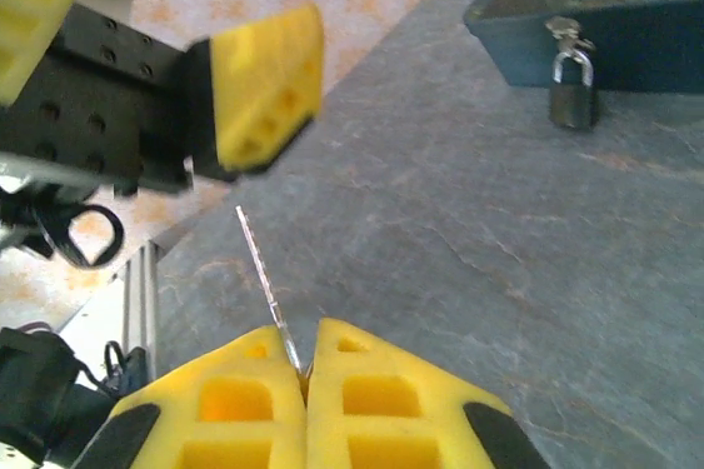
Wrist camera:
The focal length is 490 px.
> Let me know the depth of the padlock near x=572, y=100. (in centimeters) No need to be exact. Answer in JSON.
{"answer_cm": 32}
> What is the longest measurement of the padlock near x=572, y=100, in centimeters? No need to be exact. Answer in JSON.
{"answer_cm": 5}
